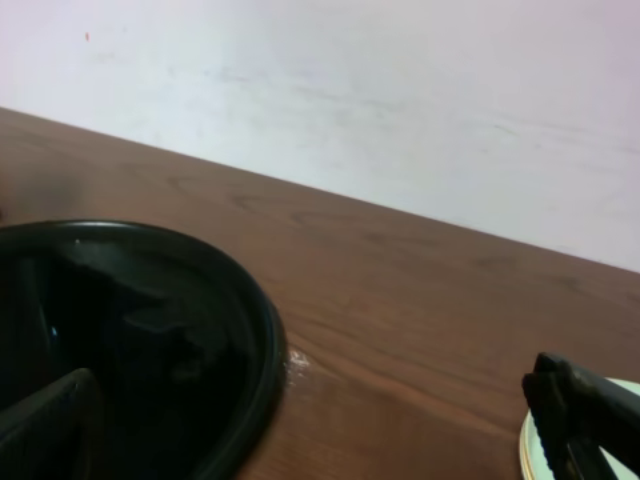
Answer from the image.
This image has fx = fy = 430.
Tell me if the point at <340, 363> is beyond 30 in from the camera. Nope.
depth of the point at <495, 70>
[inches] 20.1 in from the camera.
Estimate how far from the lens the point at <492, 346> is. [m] Maybe 0.397 m.
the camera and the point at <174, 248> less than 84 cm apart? Yep.
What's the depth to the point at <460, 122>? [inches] Close to 21.6 in.
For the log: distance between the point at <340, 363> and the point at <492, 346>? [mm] It comes to 146 mm.
